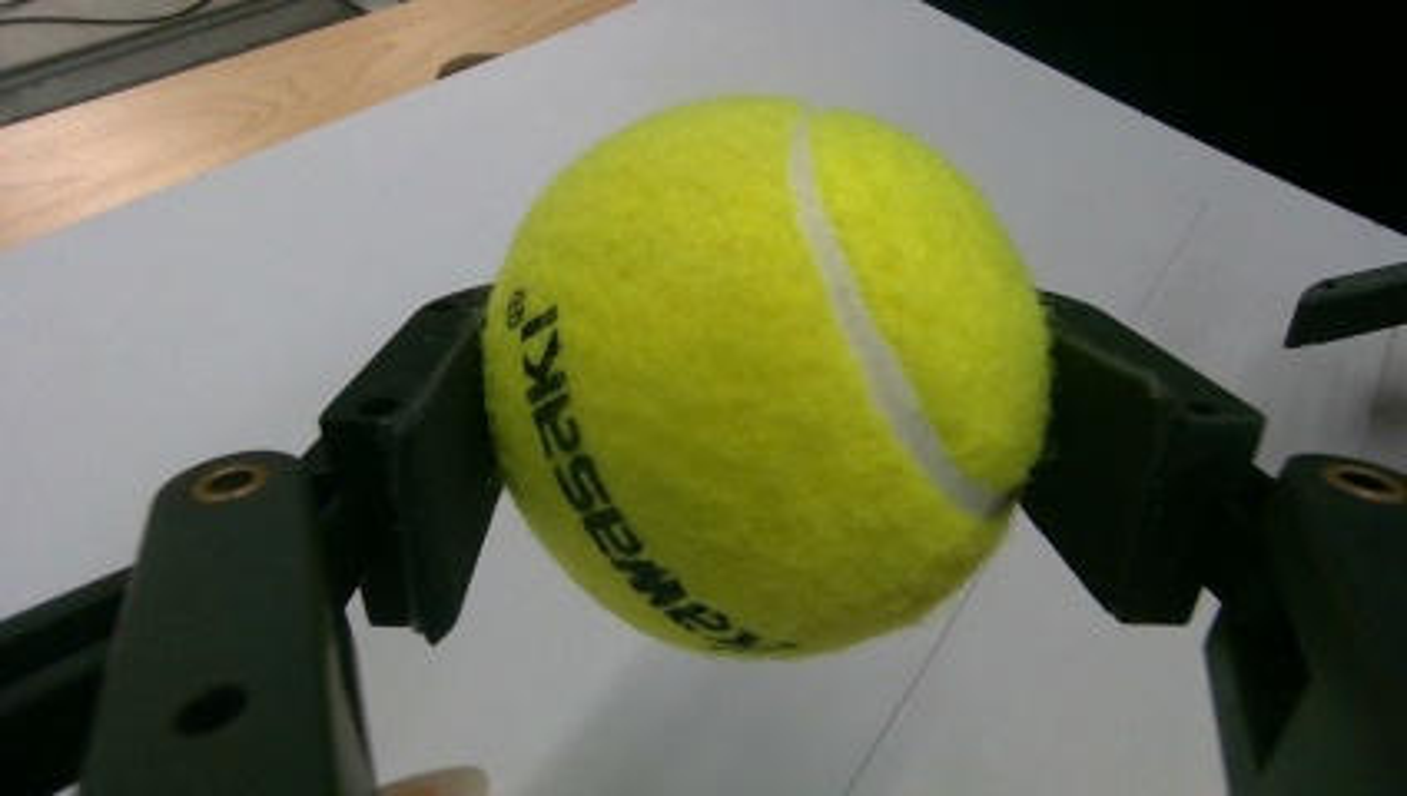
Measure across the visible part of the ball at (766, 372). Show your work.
True span ≈ 5.3 cm
Edges: (766, 97), (766, 655)
Apparent span = 655 - 97 = 558 px
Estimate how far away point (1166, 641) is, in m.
0.215
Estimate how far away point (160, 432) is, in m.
0.205
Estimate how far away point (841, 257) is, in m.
0.057
